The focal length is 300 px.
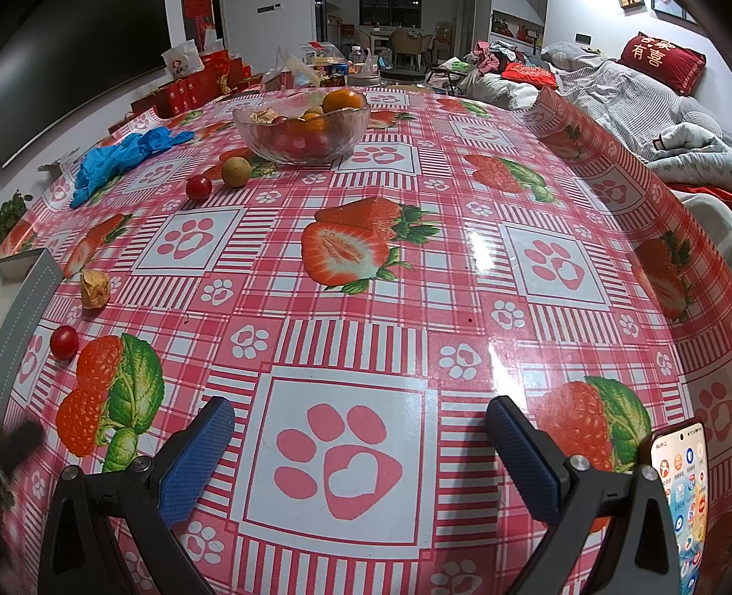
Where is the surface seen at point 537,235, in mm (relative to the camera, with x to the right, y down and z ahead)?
(123, -46, 186)

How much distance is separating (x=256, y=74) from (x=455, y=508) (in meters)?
3.221

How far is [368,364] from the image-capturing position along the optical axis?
124 millimetres

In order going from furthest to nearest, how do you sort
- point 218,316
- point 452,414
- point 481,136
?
point 481,136, point 218,316, point 452,414

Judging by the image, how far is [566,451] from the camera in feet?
0.312

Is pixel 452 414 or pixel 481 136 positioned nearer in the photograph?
pixel 452 414

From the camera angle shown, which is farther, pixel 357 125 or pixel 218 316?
pixel 357 125

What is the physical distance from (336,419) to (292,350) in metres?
0.037

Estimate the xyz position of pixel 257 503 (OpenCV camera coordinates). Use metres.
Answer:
(-0.040, 0.075, 0.085)

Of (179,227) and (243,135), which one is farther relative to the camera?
(243,135)

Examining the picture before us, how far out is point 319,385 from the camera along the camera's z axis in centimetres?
11.7

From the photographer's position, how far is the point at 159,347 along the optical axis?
126 mm

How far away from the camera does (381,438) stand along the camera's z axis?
0.104 meters

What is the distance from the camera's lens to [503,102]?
1.398m

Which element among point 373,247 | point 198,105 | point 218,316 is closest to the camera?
point 218,316

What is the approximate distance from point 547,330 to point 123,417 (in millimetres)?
221

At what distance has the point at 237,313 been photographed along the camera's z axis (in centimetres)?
14.0

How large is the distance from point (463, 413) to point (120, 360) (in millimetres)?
175

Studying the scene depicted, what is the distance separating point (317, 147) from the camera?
22.1cm

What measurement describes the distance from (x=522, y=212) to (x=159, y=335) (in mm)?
259

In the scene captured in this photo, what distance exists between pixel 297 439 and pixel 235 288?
89mm

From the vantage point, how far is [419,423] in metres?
0.108

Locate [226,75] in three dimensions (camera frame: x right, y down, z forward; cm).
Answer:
(-114.8, -191.3, 180.0)
